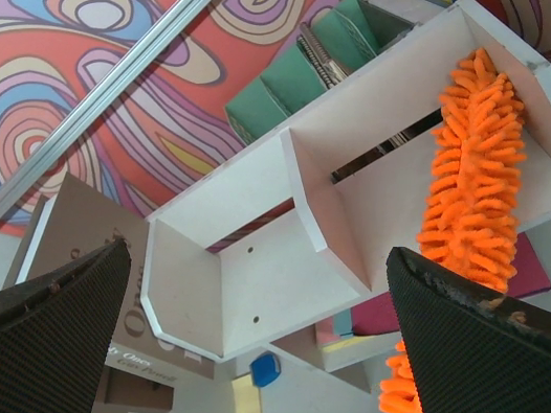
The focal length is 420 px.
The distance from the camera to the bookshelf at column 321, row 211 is 36.2 centimetres.
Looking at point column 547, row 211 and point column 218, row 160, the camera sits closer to point column 547, row 211.
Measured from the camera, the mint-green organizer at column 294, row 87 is 72.4 centimetres away.
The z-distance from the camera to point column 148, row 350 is 38.9 centimetres.
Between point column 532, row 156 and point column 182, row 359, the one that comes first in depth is point column 532, row 156.
